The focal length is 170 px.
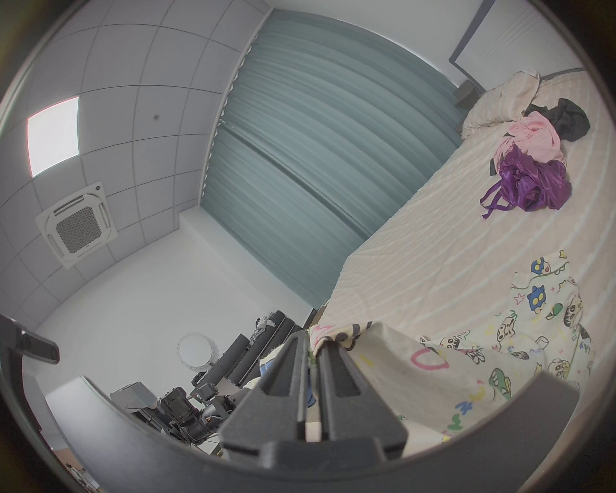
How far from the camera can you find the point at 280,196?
1.998 metres

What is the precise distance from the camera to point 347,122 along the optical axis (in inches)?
52.14

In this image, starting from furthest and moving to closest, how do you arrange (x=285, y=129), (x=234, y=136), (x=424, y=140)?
(x=234, y=136) → (x=285, y=129) → (x=424, y=140)

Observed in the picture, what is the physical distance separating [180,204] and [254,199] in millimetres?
1495

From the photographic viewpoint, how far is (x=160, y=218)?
2.155 m

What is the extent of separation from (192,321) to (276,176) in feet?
7.611

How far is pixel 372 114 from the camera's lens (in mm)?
1202

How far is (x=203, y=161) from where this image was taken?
2205mm

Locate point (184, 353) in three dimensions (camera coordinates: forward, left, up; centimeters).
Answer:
(165.5, 163.4, -141.2)

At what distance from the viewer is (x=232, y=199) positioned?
237.8 cm

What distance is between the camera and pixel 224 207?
2553mm

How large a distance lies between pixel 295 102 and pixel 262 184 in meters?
1.045

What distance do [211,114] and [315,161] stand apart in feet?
5.449

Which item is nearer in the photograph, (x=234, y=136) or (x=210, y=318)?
(x=234, y=136)

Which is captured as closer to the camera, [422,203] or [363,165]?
[422,203]

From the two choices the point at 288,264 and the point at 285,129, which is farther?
the point at 288,264

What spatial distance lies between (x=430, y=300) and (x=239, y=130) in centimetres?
250.2

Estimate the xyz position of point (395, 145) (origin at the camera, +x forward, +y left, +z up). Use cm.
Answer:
(125.1, -79.7, 91.9)

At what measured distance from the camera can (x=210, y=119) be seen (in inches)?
68.56

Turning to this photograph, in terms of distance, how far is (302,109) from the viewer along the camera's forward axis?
55.56 inches

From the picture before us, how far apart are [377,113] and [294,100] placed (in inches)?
34.16

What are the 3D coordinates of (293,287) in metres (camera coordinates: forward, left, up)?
(2.677, 0.220, -0.670)

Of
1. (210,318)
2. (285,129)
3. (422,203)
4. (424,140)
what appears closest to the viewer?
(422,203)
